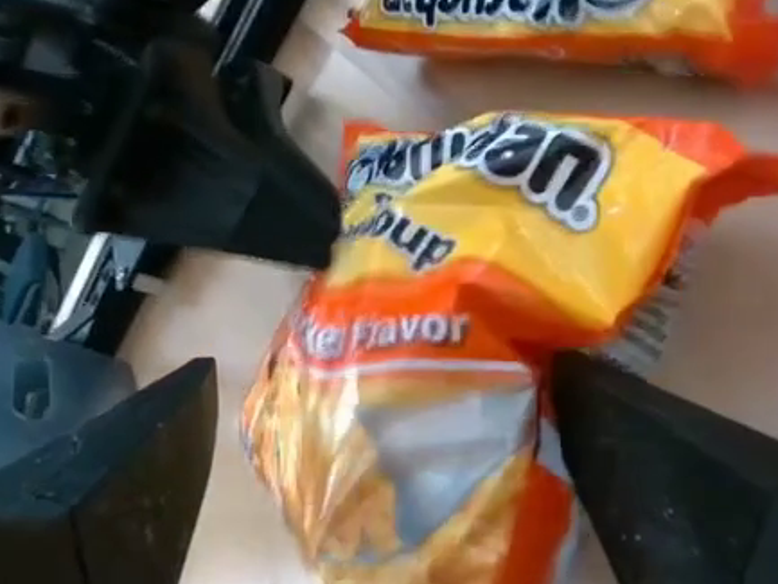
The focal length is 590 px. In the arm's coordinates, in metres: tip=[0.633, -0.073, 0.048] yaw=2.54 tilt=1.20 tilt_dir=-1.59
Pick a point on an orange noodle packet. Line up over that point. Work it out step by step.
Orange noodle packet: pixel (692, 15)
Spot straight below the gripper: (384, 383)
Offset right in the image ~ 0.062 m
Offset up in the image ~ 0.057 m
Image right, in the arm's axes = (cos(yaw), sin(yaw)) = (cos(2.54), sin(2.54)) = (-0.824, 0.566)
Image up, in the arm's axes = (-sin(yaw), cos(yaw)) = (-0.566, -0.824)
Move = offset right * image right + offset up * image up = 0.062 * (-0.824, 0.566) + 0.057 * (-0.566, -0.824) = (-0.083, -0.012) m
New position = tip + move = (0.633, -0.073) + (-0.083, -0.012) = (0.550, -0.085) m
Length of the move = sqrt((-0.083)**2 + (-0.012)**2) = 0.084 m
Lined up before the move (within 0.02 m)? 0.084 >= 0.02, so no
